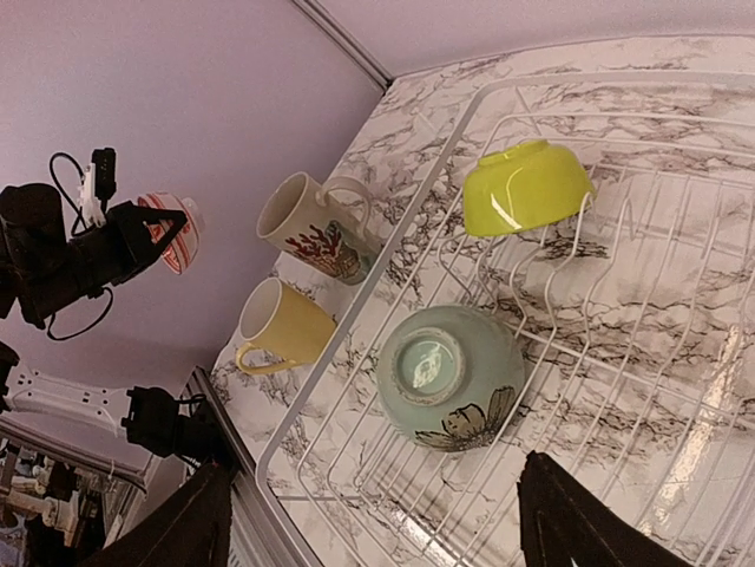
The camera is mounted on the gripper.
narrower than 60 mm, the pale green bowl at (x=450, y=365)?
No
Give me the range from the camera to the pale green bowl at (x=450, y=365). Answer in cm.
25.7 cm
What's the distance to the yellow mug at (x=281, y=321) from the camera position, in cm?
43.2 cm
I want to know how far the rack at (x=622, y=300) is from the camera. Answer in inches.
10.9 in
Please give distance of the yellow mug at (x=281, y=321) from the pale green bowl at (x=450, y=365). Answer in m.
0.228 m
